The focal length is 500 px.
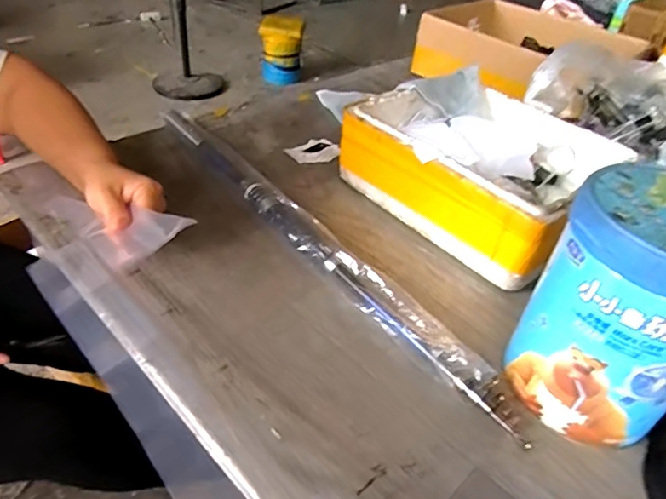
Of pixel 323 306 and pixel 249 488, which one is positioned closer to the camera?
pixel 249 488

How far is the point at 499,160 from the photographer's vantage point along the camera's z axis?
618 millimetres

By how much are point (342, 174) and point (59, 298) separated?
356mm

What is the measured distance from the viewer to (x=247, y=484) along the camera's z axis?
34.8 centimetres

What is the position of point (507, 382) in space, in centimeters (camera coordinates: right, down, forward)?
(15.1, 11.5, 43.2)

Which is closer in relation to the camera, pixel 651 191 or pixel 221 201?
pixel 651 191

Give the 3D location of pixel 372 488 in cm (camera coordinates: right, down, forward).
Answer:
(2.8, 16.8, 35.1)

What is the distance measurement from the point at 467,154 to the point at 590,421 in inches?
12.89

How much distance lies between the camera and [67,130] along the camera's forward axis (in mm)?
559

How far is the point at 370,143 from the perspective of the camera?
0.58m

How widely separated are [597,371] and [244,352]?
275mm

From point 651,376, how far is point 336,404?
0.23 metres

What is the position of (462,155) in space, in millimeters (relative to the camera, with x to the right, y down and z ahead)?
(154, -112, 591)

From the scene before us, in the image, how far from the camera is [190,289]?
0.48m

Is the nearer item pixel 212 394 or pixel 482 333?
pixel 212 394

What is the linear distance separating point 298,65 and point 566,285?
2449mm

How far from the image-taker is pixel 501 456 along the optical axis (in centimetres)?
37.8

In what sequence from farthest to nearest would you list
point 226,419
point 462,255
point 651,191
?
point 462,255
point 226,419
point 651,191

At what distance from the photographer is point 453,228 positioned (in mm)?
535

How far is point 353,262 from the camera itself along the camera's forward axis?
0.48 meters

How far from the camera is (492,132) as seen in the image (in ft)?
2.09

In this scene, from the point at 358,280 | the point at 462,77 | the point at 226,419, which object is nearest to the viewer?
the point at 226,419

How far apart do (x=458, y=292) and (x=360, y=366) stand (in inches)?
5.71
